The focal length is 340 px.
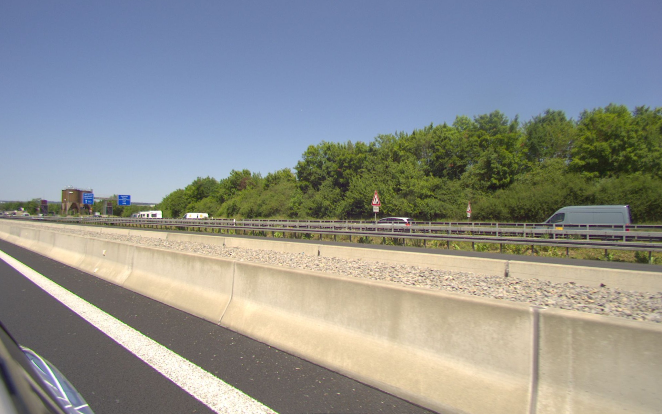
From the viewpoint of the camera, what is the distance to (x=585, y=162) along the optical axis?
1307 inches

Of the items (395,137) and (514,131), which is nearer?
(514,131)

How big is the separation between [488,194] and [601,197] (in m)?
10.4

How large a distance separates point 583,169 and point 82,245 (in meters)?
40.2

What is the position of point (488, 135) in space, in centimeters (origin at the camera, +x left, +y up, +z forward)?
(-2152, 900, 4542)

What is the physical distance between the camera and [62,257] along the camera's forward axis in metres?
10.1

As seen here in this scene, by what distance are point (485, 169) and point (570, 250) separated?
24925 millimetres

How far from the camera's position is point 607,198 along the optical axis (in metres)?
29.6

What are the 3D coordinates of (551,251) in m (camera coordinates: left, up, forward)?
(-11.17, -2.18, 17.03)

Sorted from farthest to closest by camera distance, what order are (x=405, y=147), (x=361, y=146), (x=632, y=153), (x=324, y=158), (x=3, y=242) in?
(x=324, y=158)
(x=361, y=146)
(x=405, y=147)
(x=632, y=153)
(x=3, y=242)

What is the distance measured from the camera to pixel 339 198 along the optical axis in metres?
52.2

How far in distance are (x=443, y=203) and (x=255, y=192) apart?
4735 cm

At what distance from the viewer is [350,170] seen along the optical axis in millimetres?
54209

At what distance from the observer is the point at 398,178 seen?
45302 millimetres

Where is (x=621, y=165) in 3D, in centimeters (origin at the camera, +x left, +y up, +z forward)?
(-2742, 360, 3186)

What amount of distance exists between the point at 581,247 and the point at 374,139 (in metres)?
40.7

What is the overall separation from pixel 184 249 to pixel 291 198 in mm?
51280

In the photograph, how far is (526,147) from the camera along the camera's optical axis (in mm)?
38109

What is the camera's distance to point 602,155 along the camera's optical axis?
31.8m

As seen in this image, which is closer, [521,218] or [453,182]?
[521,218]

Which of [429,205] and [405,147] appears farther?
[405,147]

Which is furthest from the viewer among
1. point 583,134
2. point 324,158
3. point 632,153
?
point 324,158

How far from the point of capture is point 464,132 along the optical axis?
48.7 m
